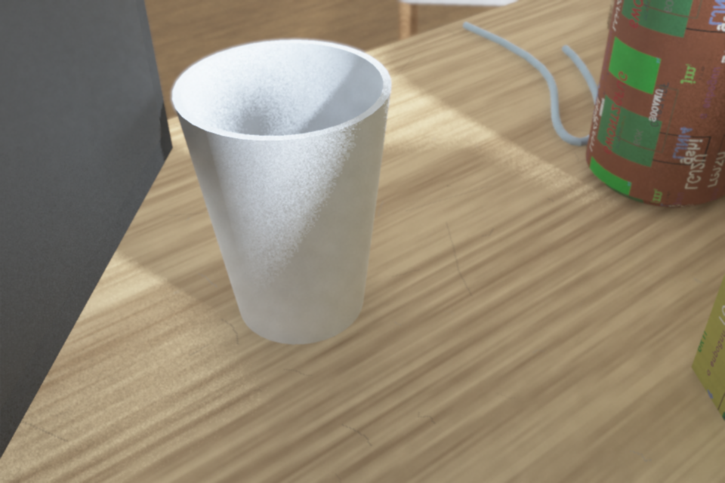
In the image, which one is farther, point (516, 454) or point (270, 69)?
point (270, 69)

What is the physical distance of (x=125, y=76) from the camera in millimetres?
256

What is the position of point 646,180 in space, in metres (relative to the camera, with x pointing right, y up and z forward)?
(0.147, 0.032, 0.401)

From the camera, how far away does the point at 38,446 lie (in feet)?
0.974

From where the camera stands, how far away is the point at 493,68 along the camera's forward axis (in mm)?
549

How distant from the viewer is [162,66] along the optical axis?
2590mm

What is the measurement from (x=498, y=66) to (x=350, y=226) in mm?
295

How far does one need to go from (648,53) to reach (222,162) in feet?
0.711

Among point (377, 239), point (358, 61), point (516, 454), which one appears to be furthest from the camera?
point (377, 239)

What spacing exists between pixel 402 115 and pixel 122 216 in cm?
26.9

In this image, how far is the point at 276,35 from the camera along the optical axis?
2782 mm

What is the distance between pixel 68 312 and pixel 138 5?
110 mm

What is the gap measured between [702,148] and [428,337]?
0.171 meters

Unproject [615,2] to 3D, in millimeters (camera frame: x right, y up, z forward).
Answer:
(126, 119, 384)

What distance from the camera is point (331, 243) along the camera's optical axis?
0.300 m

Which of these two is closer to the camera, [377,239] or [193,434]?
[193,434]

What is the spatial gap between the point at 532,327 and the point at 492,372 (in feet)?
0.112

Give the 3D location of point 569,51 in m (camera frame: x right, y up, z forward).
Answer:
(0.149, 0.137, 0.558)

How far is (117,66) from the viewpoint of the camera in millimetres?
249

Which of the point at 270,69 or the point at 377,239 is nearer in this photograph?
the point at 270,69

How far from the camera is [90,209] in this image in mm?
234

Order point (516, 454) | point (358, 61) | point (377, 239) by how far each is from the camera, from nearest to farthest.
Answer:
1. point (516, 454)
2. point (358, 61)
3. point (377, 239)

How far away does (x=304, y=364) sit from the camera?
328 mm
